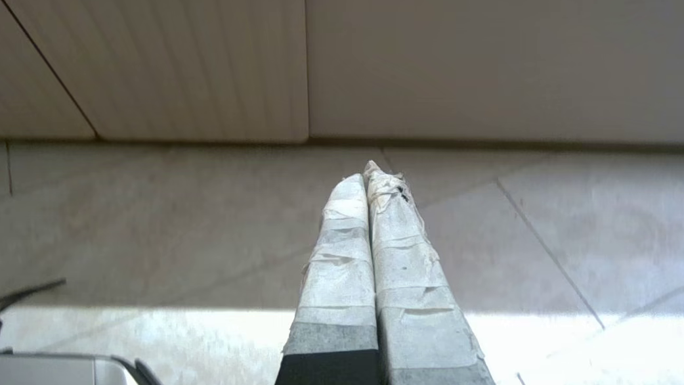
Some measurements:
Between pixel column 306, row 158 and pixel column 543, row 1, the nearer to the camera turns out to be pixel column 543, row 1.
Weighing pixel column 449, row 102 against pixel column 160, row 52 for camera distance, the nearer is pixel column 160, row 52.
The distance separating pixel column 160, row 52 and pixel column 449, row 102 is roughly 50.3 centimeters.
From where the picture was taken, pixel column 110, row 130 is about 82.4 centimeters away.
Pixel column 427, row 111 lies at a distance from pixel column 306, row 158 of about 26.6 centimeters.
Relative to the camera, pixel column 493, row 87 sits at a depth of 76.1 centimeters.
